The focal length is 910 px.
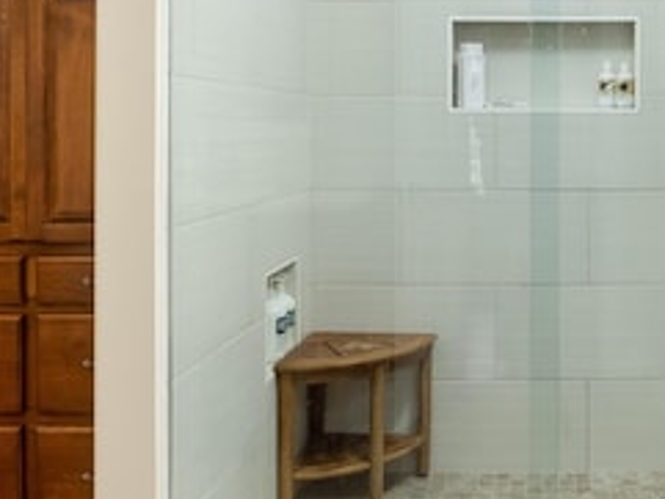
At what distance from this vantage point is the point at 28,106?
243 cm

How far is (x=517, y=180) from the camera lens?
1884mm

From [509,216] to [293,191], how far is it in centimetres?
47

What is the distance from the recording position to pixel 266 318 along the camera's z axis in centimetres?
207

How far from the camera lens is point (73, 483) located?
2.53 metres

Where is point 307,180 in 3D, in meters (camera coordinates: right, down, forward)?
(-0.05, -0.15, 2.02)

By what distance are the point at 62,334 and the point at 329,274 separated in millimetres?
812

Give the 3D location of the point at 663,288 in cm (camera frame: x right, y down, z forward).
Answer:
(72, 9, 192)

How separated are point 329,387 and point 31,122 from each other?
1038 mm

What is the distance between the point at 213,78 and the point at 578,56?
769mm

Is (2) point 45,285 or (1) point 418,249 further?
(2) point 45,285

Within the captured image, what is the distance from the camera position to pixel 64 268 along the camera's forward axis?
2.47 meters

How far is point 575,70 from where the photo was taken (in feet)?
6.14

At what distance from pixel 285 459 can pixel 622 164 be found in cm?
97

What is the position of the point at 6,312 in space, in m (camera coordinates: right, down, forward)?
(-0.79, 0.14, 2.51)

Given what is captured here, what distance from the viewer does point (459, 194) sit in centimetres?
192

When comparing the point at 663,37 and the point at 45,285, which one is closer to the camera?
the point at 663,37

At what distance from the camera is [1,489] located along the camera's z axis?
2566mm

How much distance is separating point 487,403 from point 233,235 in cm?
65

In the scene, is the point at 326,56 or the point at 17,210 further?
the point at 17,210

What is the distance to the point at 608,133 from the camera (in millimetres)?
1883
